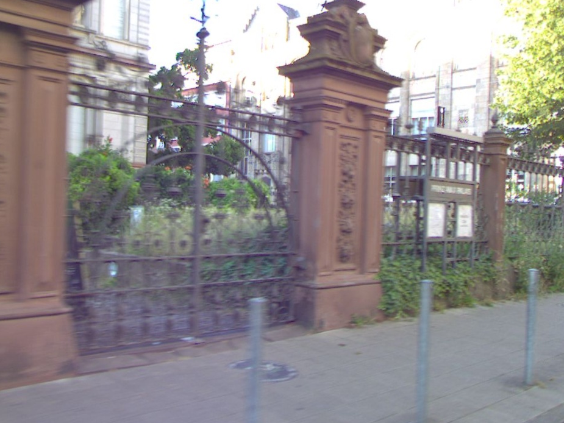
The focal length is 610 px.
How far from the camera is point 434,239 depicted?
8693 mm

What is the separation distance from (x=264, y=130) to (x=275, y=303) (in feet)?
6.42

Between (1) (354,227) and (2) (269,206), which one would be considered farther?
(1) (354,227)

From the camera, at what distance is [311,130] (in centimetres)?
671

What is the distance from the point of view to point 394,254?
26.0ft

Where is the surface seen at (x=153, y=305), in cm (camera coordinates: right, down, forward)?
(-155, 109, 716)

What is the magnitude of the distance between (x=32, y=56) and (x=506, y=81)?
1540 centimetres

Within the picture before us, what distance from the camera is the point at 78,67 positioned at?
4.55m

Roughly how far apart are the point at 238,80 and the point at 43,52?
2.19 m

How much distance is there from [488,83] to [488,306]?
4304 centimetres

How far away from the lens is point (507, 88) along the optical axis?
1675 centimetres

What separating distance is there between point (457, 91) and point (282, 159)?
4669 cm

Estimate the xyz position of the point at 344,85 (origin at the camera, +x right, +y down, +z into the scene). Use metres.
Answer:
(0.68, -1.34, 6.85)

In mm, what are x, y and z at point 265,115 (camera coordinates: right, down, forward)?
(-174, -946, 6239)

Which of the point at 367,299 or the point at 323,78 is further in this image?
the point at 367,299

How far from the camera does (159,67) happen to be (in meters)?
5.33

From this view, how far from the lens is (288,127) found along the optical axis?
654cm

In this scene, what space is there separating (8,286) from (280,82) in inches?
136

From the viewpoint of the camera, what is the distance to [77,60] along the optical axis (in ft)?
15.1

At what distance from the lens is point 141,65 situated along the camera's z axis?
5.15 m

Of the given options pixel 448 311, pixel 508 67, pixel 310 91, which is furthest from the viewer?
pixel 508 67

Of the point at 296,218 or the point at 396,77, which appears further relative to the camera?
the point at 396,77

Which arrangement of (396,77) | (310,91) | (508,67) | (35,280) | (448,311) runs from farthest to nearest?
(508,67) > (448,311) > (396,77) > (310,91) > (35,280)
